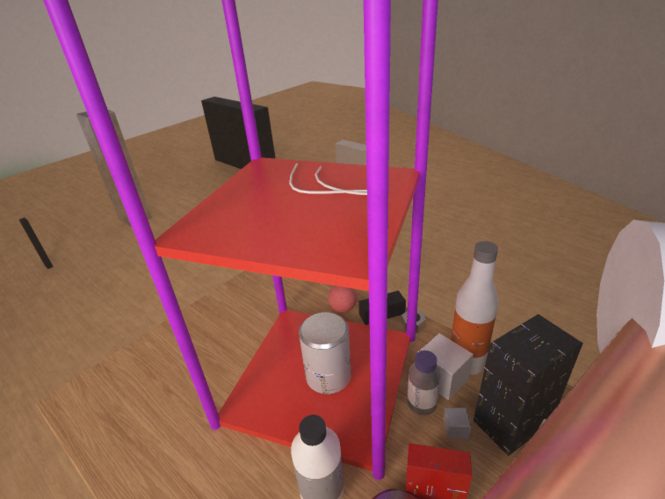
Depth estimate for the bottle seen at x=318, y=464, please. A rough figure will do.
Estimated at 462 millimeters.
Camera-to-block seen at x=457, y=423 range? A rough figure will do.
The depth is 570 millimeters.
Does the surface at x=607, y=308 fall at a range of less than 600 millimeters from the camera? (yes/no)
yes
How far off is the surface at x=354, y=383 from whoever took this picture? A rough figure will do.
Approximately 655 millimeters.
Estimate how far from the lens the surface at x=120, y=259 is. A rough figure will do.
Maybe 2577 millimeters.
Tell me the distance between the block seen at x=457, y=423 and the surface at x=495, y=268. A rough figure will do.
~1849 millimeters
